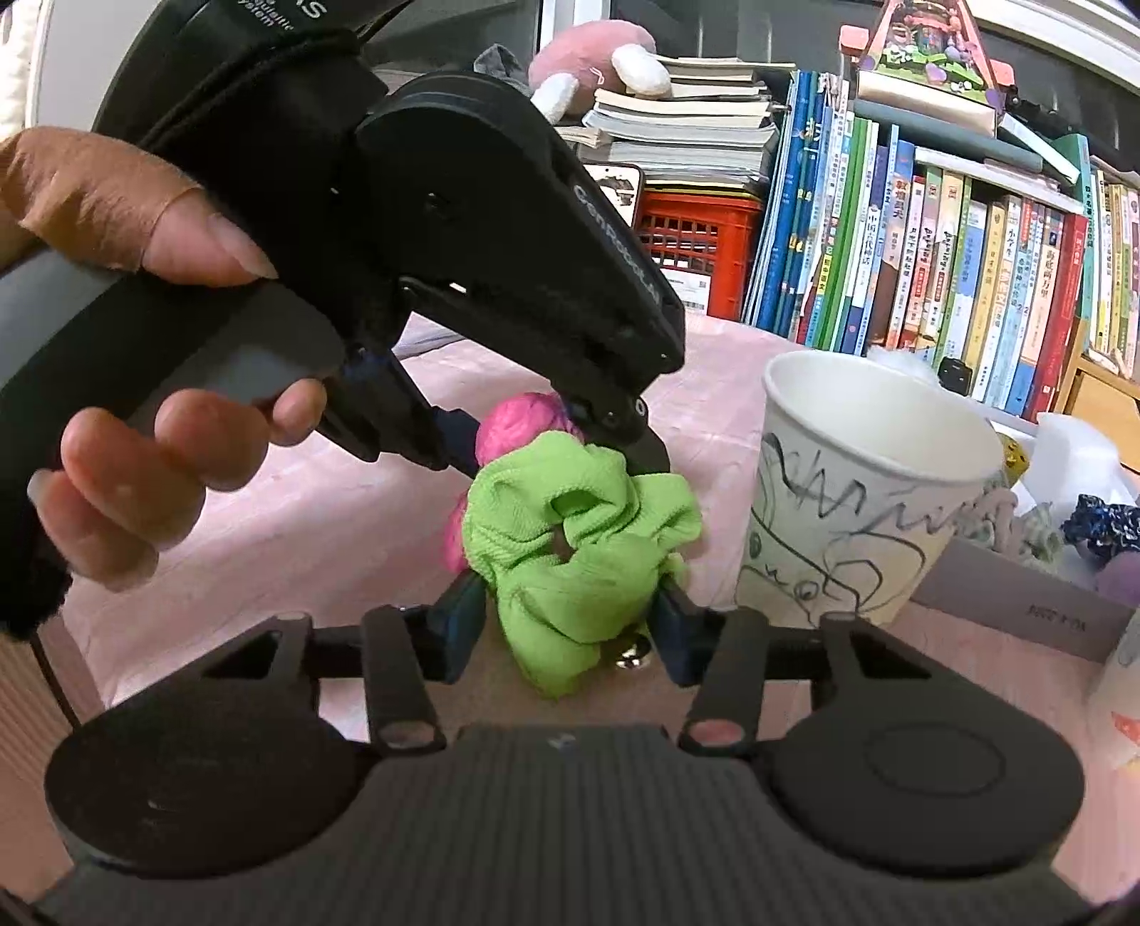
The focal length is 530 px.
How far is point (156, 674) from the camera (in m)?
0.129
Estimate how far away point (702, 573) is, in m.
0.199
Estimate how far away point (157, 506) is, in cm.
7.1
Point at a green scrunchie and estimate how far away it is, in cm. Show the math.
Position in the image: (578, 542)
Endpoints: (490, 462), (643, 616)
Apparent size = √((643 − 490)² + (616 − 462)²) = 217 px
True size ≈ 5.8 cm
Distance from the camera = focal length × true size ÷ apparent size = 530 × 5.8 ÷ 217 = 14.2 cm
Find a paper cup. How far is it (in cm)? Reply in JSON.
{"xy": [856, 513], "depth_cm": 11.4}
